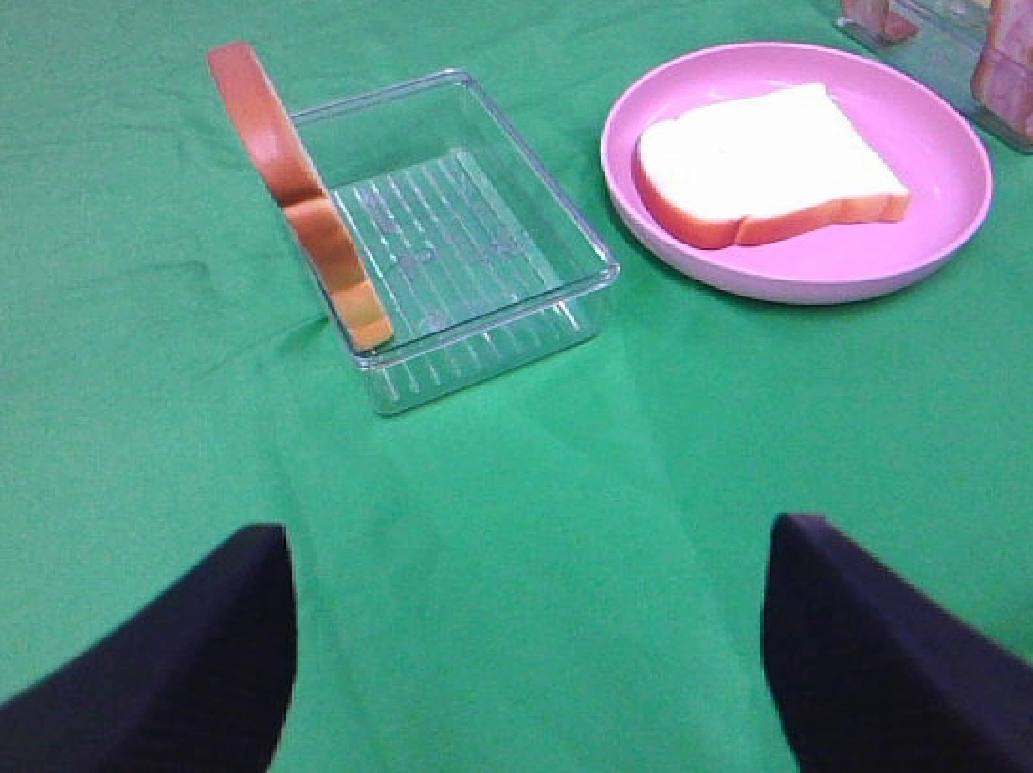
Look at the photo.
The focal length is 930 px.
**Question:** For the plate seen at 927,143 to come late in a sideways sweep across the picture, which side should the sweep start on, left or right?
**Answer:** left

**Question:** To keep the plate seen at 927,143 in the shot while discarding one half, right or left, which half goes?
**Answer:** left

